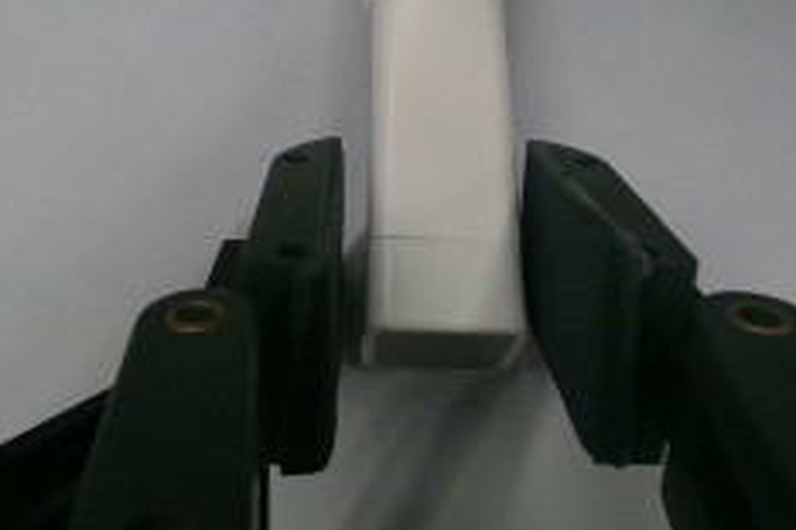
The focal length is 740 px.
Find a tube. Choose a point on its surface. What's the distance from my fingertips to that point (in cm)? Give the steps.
Where the fingertips would meet: pixel (446, 248), depth ≈ 11.4 cm
Tube: pixel (435, 46), depth ≈ 10.0 cm
Ahead = object depth - fingertip depth = 10.0 - 11.4 = -1.4 cm
Right of the fingertips ≈ -0.3 cm
Down from the fingertips ≈ -2.8 cm
Straight-line distance = √(ahead² + right² + down²) = √((-1.4)² + (-0.3)² + (-2.8)²) = 3.1 cm
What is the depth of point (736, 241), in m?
0.118
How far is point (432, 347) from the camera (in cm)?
8.9
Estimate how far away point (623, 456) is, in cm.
7.8
